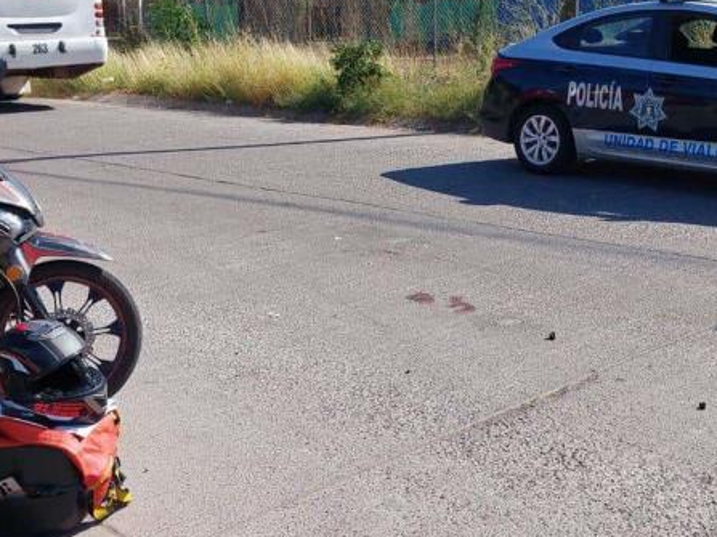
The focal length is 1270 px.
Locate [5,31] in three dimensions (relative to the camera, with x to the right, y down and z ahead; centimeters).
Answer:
(-475, -320, 1693)

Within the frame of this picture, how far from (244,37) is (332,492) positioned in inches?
619

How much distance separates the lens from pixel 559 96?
10.5 meters

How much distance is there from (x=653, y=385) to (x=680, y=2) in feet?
17.3

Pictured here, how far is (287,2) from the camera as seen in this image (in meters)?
22.0

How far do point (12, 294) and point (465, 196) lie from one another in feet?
17.9

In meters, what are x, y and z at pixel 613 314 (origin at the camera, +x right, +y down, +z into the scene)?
(1.33, 0.24, 6.62)

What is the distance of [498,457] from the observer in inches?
190

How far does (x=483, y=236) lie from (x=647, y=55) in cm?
253

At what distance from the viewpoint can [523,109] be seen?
1086cm

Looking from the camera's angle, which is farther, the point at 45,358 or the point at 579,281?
the point at 579,281

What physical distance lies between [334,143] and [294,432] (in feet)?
28.1

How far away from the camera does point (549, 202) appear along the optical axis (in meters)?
9.65

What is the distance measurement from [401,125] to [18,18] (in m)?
5.87

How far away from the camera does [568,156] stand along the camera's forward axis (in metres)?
10.6

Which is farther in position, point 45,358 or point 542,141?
point 542,141

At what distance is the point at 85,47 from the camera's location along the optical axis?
58.3ft

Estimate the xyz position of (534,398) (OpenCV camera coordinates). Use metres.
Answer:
(0.75, 0.55, 5.43)

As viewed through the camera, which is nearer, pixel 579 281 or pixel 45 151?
pixel 579 281

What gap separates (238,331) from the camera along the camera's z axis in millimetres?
6564

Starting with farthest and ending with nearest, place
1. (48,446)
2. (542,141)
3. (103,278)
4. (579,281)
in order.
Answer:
(542,141), (579,281), (103,278), (48,446)

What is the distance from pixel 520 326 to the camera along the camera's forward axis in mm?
6463

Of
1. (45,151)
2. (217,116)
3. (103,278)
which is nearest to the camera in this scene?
(103,278)
